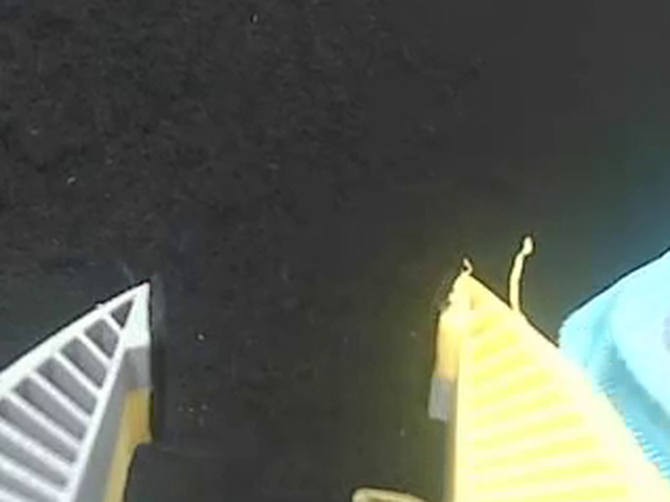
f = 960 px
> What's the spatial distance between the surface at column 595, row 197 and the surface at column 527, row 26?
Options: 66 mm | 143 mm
66 mm
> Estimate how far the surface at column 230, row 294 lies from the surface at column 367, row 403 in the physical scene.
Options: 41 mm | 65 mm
41 mm
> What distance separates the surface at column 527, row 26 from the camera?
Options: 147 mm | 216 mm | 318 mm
318 mm
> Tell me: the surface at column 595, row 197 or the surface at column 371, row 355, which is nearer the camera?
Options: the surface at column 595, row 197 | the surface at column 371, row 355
the surface at column 371, row 355
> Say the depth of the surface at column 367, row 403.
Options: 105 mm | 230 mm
230 mm
